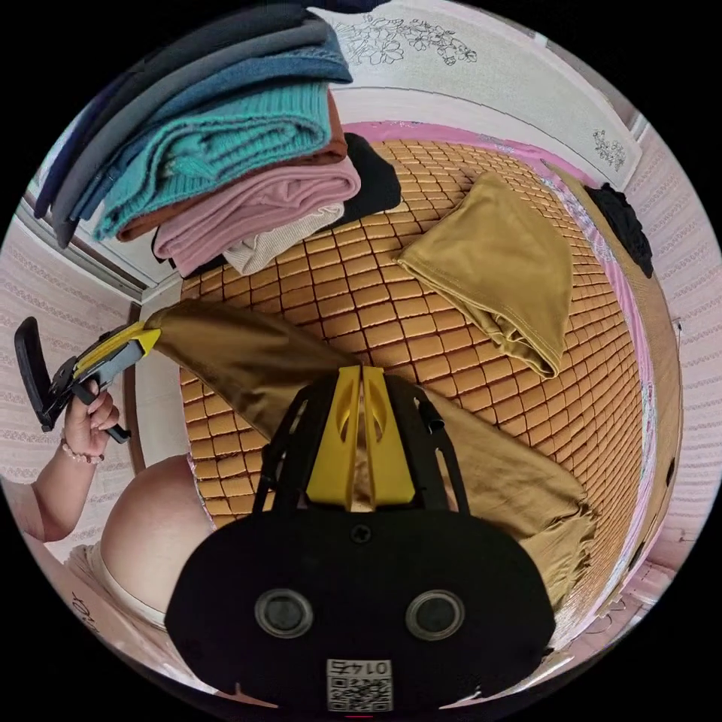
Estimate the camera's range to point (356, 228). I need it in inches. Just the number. 7.5
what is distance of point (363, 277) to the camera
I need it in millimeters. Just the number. 179
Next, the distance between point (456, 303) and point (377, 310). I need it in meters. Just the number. 0.072
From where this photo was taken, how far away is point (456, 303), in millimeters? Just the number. 173
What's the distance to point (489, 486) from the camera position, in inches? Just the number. 5.7
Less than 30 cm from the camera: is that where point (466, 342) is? yep
